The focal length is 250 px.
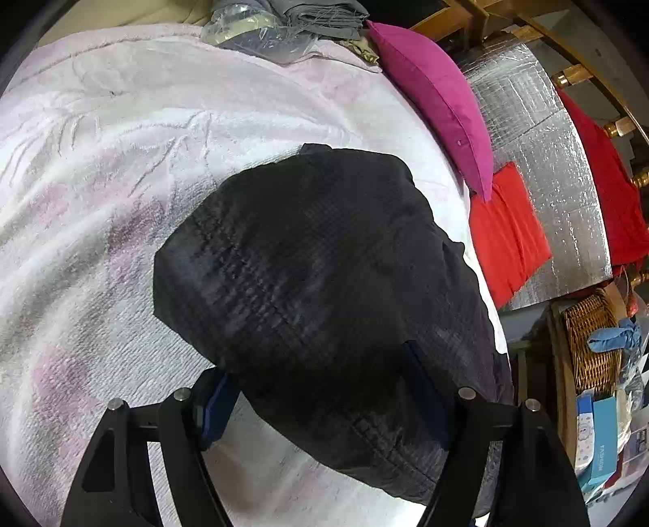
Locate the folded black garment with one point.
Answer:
(325, 276)

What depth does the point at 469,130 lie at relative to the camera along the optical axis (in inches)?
12.04

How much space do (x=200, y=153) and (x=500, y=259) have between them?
0.78 meters

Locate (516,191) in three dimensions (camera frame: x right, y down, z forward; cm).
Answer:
(61.5, -27.6, 59.1)

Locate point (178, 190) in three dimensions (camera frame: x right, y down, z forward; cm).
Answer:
(-8.6, -5.1, 12.2)

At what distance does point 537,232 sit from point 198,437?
984 mm

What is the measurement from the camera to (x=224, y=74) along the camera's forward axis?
17.8 centimetres

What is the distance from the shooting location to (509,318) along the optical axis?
894 millimetres

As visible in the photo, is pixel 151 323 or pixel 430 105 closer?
pixel 151 323

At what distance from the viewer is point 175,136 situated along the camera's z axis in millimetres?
129

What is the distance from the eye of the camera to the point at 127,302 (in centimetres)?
8.9

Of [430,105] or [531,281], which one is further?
[531,281]

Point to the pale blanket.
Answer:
[102, 162]

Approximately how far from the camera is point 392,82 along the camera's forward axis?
327 millimetres

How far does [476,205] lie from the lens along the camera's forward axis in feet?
1.93

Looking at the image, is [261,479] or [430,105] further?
[430,105]

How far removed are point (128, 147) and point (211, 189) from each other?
0.07 metres

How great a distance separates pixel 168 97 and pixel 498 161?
0.89 meters

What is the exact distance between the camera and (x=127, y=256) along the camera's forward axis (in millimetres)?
95
